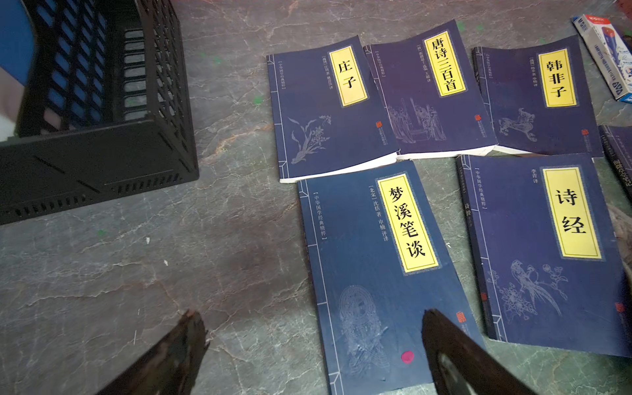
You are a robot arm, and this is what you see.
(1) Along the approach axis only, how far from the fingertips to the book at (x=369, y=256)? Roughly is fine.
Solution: 11 centimetres
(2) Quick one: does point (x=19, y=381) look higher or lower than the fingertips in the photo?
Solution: Lower
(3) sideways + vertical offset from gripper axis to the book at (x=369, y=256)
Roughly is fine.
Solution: Right: 5 centimetres / down: 6 centimetres
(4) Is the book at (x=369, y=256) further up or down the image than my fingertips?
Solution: Up
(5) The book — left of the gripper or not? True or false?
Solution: False
